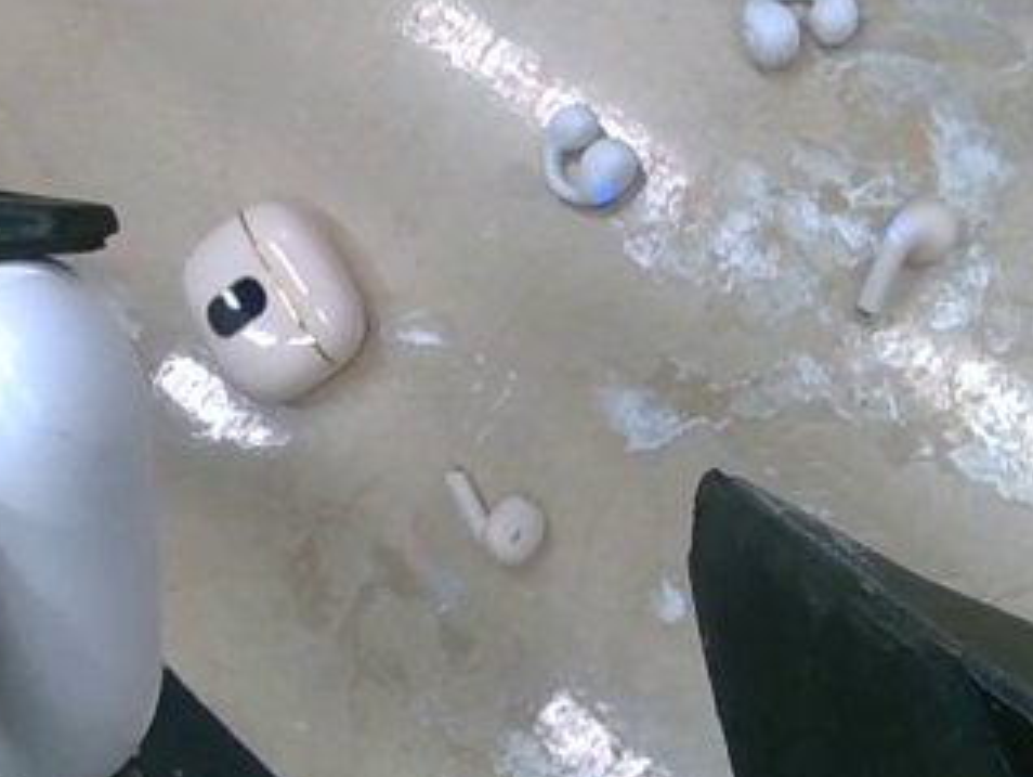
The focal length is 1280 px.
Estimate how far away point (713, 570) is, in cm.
14.1
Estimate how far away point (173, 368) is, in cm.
38.4
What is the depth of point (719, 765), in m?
0.315
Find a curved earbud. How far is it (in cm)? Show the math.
Location: (576, 138)
Endpoints: (548, 128), (620, 199)
Size in the image = sqrt((620 - 548)^2 + (199 - 128)^2) = 101 px
Physical size ≈ 2.7 cm
Depth = focal length * physical size / size in the image = 1280 * 2.7 / 101 = 34.2 cm
